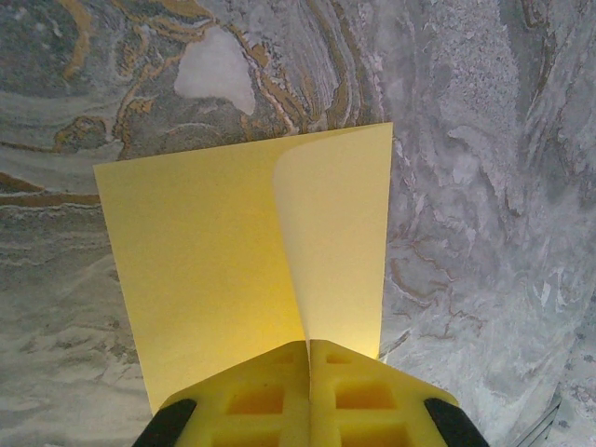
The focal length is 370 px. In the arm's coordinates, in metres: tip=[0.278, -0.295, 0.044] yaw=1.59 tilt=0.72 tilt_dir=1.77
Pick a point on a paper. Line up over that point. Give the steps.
Paper: at (208, 250)
Going straight down, the gripper lands at: (247, 314)
Offset right in the image ≈ -0.012 m
Offset up in the image ≈ 0.024 m
Image right, in the arm's axes = (cos(yaw), sin(yaw)) = (cos(1.59), sin(1.59)) = (-0.019, 1.000)
Image up, in the arm's axes = (-sin(yaw), cos(yaw)) = (-1.000, -0.019)
Move = offset right · image right + offset up · image up = -0.012 · (-0.019, 1.000) + 0.024 · (-1.000, -0.019) = (-0.024, -0.012) m
Target = tip + move = (0.278, -0.295) + (-0.024, -0.012) = (0.254, -0.307) m
Distance to move = √((-0.024)² + (-0.012)²) = 0.027 m
Lined up to begin with (within 0.02 m)? 0.027 ≥ 0.02, so no
